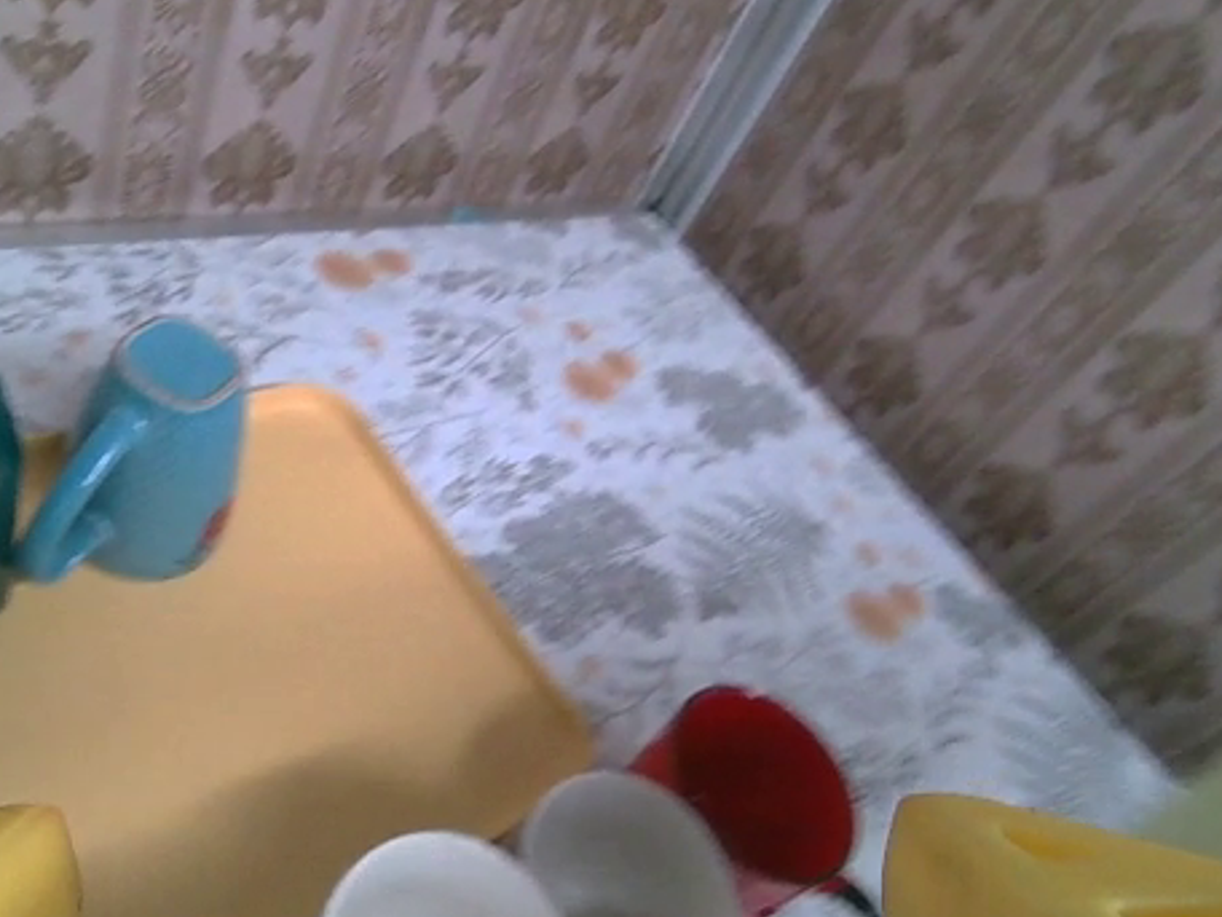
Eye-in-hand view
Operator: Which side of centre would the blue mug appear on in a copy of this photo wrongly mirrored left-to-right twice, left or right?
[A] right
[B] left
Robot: [B] left
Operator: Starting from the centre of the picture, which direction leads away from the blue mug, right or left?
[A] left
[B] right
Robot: [B] right
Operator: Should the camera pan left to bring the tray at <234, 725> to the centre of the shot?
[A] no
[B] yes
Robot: [B] yes
